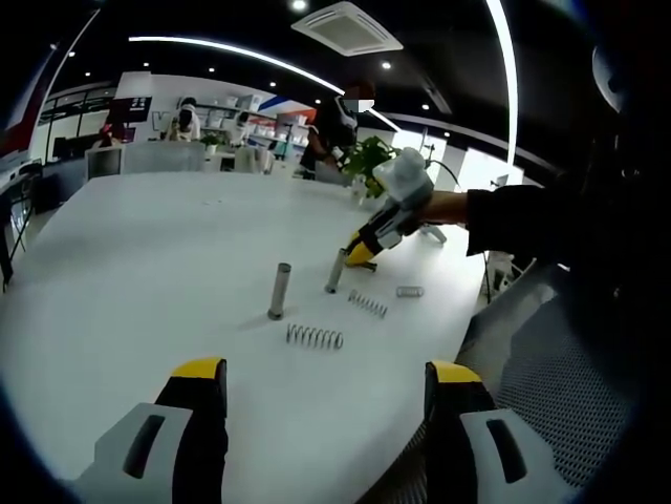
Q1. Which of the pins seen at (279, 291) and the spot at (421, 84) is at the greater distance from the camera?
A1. spot at (421, 84)

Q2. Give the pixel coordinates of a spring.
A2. (315, 336)

